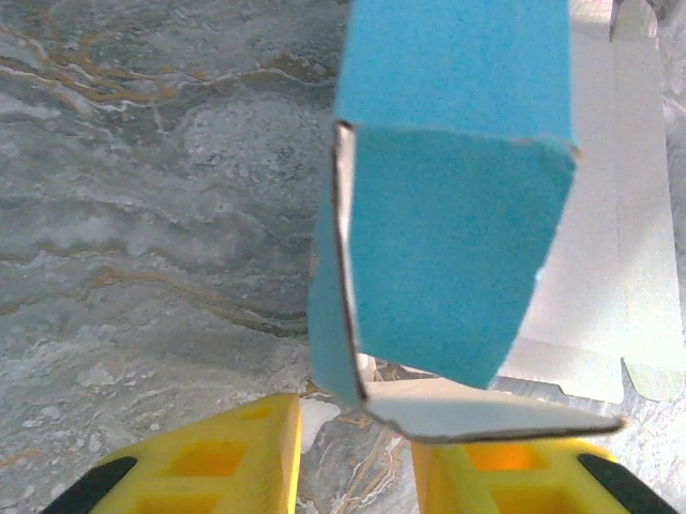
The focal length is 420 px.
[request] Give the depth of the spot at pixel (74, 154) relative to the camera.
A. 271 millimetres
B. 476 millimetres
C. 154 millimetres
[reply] C
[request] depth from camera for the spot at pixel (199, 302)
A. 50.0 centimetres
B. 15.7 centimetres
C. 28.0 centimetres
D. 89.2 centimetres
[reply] B
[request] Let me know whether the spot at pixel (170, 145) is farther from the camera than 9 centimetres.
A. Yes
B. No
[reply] A
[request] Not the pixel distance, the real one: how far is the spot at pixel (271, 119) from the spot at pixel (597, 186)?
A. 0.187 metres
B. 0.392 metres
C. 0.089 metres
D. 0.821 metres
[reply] A
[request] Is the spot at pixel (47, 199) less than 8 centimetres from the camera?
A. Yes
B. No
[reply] B
